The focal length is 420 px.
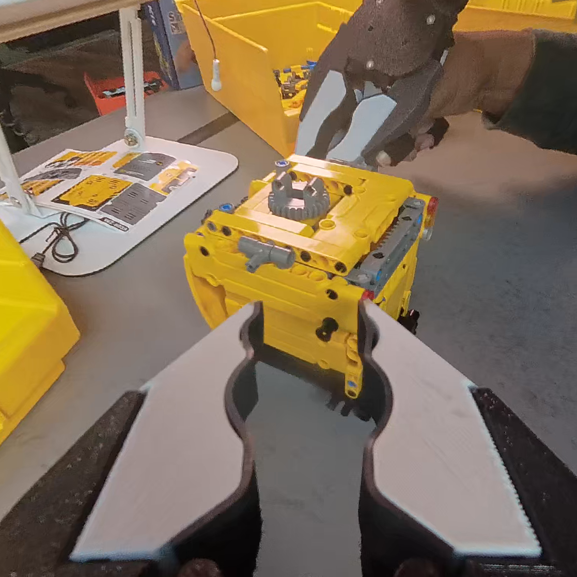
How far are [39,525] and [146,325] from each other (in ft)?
0.790

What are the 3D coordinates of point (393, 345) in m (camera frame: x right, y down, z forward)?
(0.028, 0.016, 0.108)

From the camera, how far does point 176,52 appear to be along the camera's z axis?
642 millimetres

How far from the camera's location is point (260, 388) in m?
0.247

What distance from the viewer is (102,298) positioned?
12.80 inches

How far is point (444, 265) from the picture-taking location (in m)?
0.321

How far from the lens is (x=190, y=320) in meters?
0.298

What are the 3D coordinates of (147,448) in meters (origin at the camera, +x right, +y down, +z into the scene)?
(-0.027, 0.031, 0.078)

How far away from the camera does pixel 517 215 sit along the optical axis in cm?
36.4

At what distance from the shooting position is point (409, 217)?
0.651ft

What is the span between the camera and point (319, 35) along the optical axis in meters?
0.682

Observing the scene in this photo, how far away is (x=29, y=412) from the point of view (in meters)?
0.248

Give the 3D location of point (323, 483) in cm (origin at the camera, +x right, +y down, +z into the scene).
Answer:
(1.8, 10.1, 19.7)
